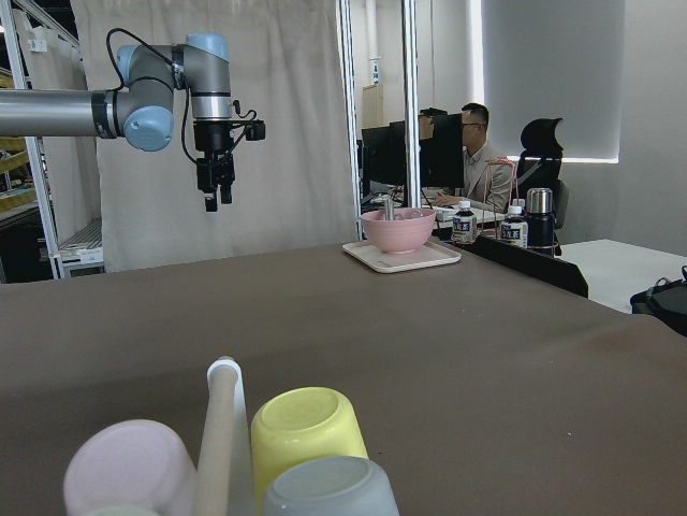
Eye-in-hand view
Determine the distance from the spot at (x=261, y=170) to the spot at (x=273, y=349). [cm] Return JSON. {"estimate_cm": 130.6}
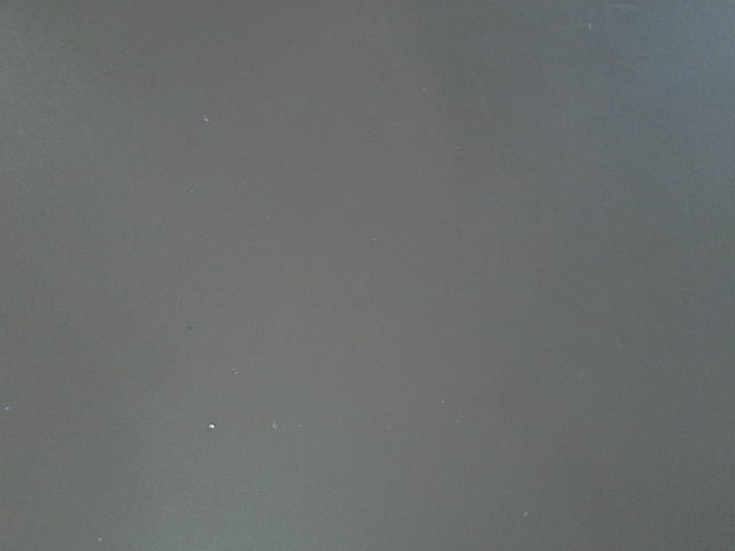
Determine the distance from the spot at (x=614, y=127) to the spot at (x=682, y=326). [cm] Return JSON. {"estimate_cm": 12.0}
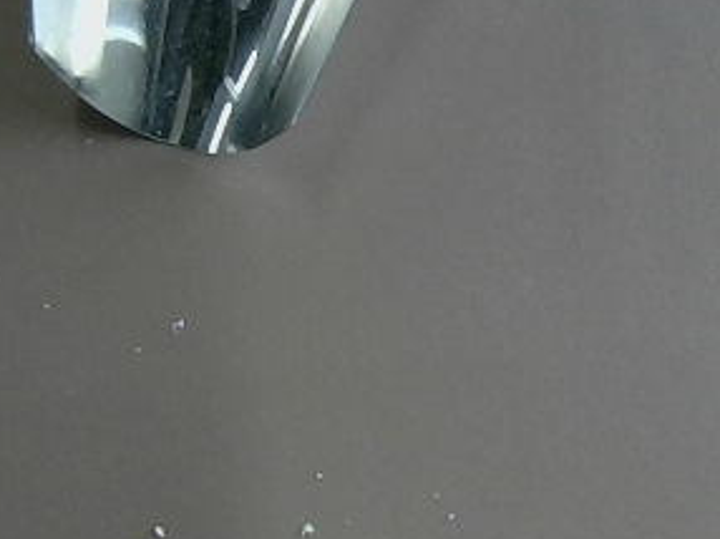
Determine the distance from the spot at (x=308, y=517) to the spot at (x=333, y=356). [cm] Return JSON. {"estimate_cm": 4.4}
